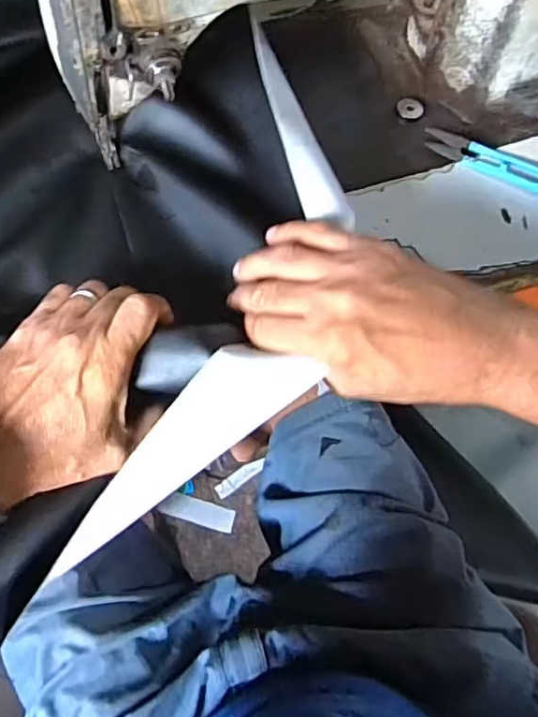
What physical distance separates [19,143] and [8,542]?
0.28 m

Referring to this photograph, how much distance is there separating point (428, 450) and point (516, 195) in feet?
2.42

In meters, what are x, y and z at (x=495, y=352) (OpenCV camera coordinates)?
(0.112, -0.008, 0.320)

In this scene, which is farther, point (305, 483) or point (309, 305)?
point (305, 483)

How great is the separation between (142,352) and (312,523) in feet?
1.04

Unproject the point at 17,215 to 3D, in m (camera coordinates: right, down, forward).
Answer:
(-0.195, -0.111, 0.402)

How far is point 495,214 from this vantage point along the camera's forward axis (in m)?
0.46

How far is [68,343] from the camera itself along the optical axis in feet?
1.05

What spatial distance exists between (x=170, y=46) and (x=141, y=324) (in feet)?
0.54

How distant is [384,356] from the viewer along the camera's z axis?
1.037 feet

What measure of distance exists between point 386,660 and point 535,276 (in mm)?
324

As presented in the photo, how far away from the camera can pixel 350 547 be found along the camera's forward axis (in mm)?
557

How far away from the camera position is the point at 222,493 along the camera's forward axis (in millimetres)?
1110

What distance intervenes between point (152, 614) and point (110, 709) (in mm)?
76

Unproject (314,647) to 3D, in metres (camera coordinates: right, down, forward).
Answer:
(0.029, 0.224, 0.518)

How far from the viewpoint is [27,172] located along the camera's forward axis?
40.2 centimetres

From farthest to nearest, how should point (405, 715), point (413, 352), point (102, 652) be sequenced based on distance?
point (102, 652) > point (405, 715) > point (413, 352)

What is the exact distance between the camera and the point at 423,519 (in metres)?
0.57

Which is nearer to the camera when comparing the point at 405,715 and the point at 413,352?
the point at 413,352

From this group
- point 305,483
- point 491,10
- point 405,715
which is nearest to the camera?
point 491,10

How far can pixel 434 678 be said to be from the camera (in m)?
0.52

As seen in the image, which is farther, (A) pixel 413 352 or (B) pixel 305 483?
(B) pixel 305 483

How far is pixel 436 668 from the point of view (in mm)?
519
